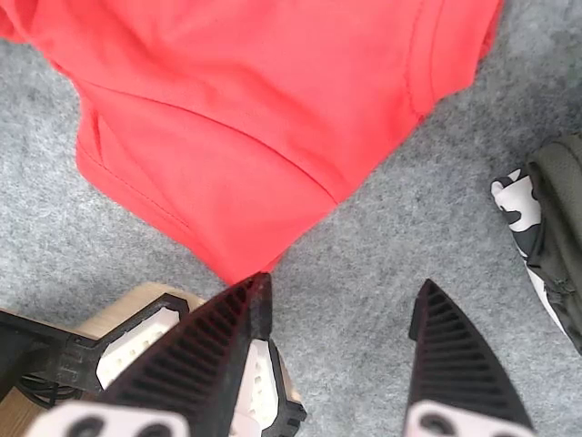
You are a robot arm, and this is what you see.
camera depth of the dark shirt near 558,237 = 18.1 cm
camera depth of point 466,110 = 19.1 cm
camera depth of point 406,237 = 21.8 cm
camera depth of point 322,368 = 25.5 cm
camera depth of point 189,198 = 19.5 cm
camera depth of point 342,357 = 25.2 cm
